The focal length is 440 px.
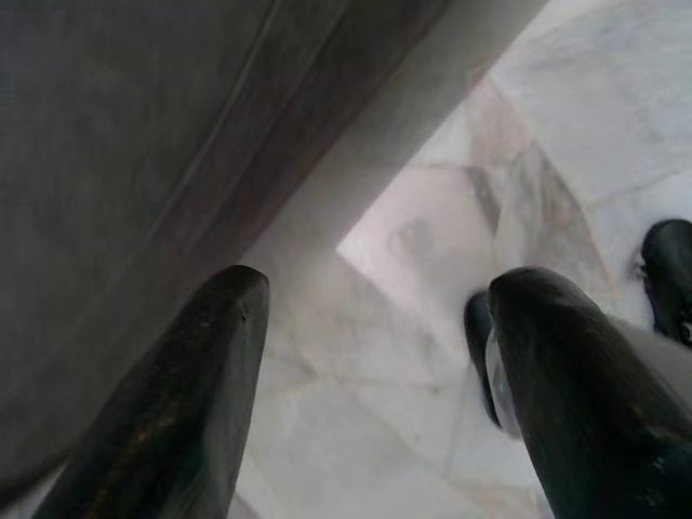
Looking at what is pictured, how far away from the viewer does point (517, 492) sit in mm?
650

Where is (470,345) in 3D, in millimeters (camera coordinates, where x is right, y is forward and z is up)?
(174, 641, -127)

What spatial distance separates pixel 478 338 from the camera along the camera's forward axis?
631 millimetres

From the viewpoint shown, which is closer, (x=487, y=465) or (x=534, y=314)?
(x=534, y=314)

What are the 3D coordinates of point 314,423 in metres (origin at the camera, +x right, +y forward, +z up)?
(-0.059, 0.700, -0.264)

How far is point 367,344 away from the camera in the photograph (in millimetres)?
670

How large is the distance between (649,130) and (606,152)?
0.06 m

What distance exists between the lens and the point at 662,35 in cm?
56.8

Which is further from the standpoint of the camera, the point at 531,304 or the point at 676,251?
the point at 676,251

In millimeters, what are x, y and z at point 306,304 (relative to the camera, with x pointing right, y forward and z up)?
(-69, 683, -72)

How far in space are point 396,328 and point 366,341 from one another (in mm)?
51

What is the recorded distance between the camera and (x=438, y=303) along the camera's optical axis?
64.3cm

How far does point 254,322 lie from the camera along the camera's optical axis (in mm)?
88

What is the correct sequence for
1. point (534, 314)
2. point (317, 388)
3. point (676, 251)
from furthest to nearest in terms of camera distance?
point (317, 388), point (676, 251), point (534, 314)

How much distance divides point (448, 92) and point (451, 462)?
54.5 centimetres

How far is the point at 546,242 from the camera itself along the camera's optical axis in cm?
61.3

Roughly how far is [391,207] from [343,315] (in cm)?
17.9

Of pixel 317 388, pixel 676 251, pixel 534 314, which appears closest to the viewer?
pixel 534 314

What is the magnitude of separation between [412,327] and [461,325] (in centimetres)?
7.0

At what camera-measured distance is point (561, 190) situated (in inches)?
23.77

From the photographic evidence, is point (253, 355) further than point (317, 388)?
No

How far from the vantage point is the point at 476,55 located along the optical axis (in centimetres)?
60.8

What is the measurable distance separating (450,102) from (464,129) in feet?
0.14
